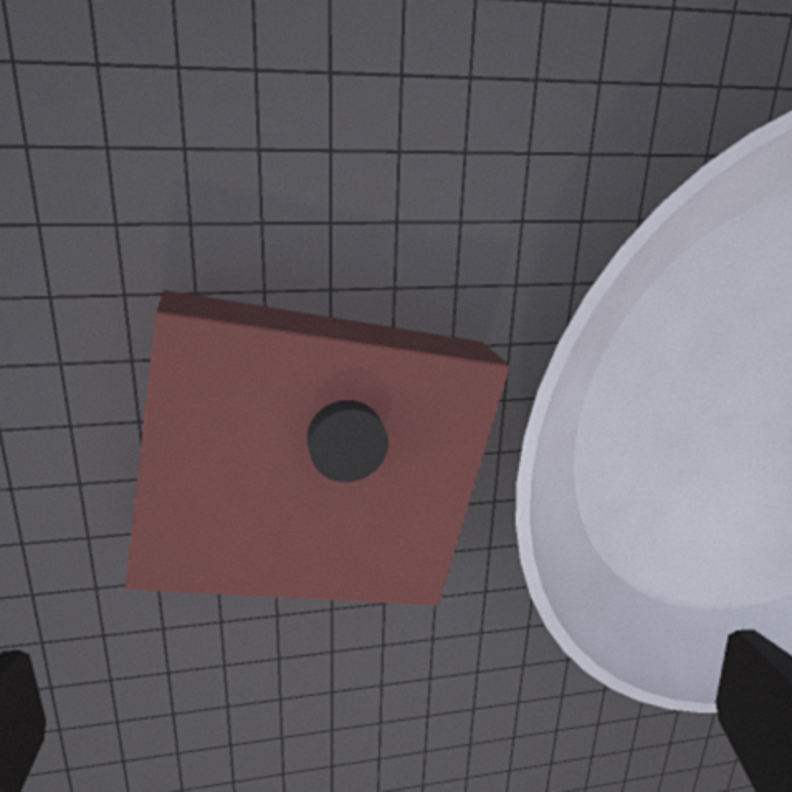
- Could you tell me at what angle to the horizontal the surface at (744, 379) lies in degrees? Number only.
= 0
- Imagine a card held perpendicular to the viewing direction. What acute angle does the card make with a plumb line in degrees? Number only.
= 64
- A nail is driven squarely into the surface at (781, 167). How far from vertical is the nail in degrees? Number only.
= 37
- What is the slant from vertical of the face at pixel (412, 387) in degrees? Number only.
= 90
